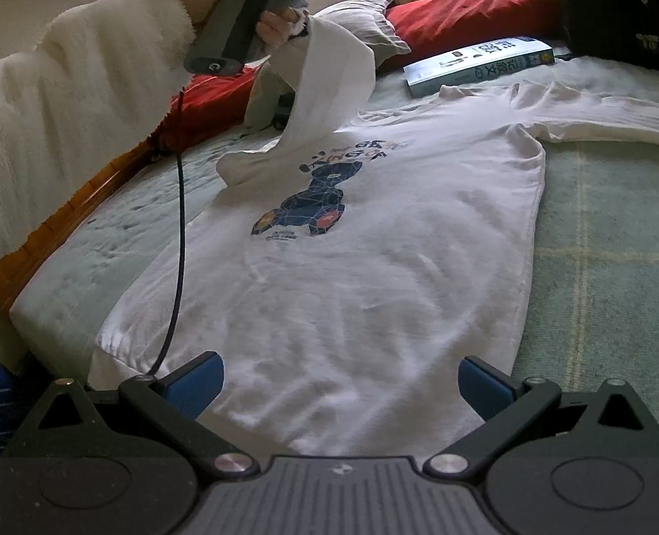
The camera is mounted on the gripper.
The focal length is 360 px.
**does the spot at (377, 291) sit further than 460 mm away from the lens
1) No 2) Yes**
1) No

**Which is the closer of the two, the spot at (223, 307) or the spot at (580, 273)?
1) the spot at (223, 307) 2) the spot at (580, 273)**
2) the spot at (580, 273)

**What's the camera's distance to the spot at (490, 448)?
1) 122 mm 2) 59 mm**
2) 59 mm

